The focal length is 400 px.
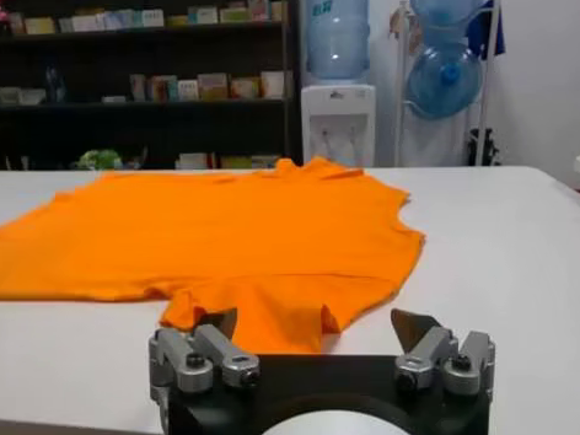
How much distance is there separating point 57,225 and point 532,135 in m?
2.03

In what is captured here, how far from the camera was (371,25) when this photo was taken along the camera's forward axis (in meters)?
1.83

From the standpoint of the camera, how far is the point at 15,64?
2.15 meters

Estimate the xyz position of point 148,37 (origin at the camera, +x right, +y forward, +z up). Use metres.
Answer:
(-0.673, 1.916, 0.853)

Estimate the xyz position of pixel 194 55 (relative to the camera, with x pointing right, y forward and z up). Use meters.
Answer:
(-0.472, 2.002, 0.799)

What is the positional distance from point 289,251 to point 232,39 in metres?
1.78

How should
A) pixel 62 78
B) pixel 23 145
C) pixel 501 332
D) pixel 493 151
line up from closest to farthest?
1. pixel 501 332
2. pixel 493 151
3. pixel 62 78
4. pixel 23 145

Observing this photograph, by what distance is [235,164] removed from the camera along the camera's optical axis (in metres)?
2.04

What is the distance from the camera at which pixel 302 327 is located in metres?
0.29

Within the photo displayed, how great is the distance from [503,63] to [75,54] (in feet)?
6.88

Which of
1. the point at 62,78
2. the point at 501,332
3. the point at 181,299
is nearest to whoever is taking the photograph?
the point at 501,332

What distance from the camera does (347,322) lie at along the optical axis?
0.30m

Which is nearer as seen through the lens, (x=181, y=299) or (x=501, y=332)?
(x=501, y=332)

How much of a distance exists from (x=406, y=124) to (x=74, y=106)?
1583 mm

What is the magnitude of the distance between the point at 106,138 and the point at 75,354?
2154 millimetres

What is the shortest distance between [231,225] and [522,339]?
0.34 meters

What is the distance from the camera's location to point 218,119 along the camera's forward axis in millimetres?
2073

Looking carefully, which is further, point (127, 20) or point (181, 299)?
point (127, 20)

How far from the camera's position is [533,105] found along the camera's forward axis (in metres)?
1.84

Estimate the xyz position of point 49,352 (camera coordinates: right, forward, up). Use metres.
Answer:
(-0.178, 0.297, -0.099)

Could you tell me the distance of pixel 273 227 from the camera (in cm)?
49.1

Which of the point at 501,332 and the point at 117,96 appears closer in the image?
the point at 501,332

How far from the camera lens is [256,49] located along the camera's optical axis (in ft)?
6.39
